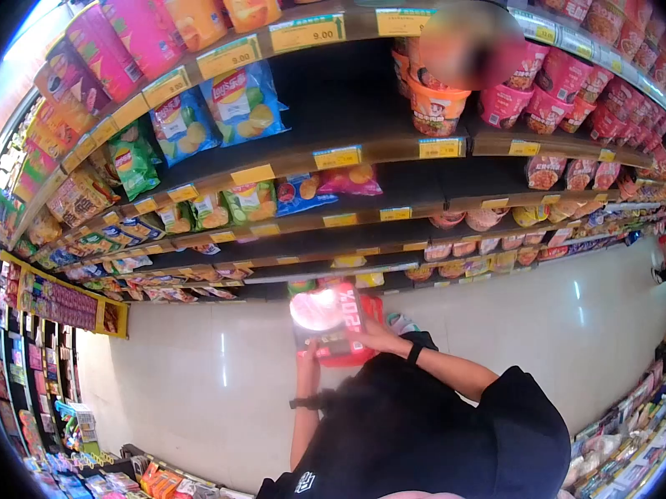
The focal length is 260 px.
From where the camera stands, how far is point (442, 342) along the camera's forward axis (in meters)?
1.431

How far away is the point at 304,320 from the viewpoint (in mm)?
601

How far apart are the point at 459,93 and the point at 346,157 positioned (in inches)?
9.40

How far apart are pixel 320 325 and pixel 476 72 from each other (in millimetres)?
621

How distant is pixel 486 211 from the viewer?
0.734m

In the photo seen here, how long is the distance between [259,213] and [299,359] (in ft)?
1.276

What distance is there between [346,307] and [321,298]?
0.220 feet

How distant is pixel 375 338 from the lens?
0.518 m

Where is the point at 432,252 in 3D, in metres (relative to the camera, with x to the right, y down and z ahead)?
(0.456, 0.014, 1.106)

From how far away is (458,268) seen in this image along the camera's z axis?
49.12 inches

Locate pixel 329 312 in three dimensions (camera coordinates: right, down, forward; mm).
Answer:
(-8, 152, 603)

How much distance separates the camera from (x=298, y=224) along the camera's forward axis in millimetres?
732

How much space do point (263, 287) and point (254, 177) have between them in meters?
1.081

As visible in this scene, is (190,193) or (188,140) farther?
(190,193)

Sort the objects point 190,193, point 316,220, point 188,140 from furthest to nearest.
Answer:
1. point 316,220
2. point 190,193
3. point 188,140

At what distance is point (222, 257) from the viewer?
1.141 meters

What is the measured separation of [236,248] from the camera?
1102mm

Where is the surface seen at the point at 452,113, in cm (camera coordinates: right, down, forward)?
(20.0, -23.0, 35.2)

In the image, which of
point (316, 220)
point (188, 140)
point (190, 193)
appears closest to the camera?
point (188, 140)

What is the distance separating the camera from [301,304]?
0.617m

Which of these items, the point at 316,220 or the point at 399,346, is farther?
the point at 316,220

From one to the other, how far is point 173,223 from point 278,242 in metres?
0.522
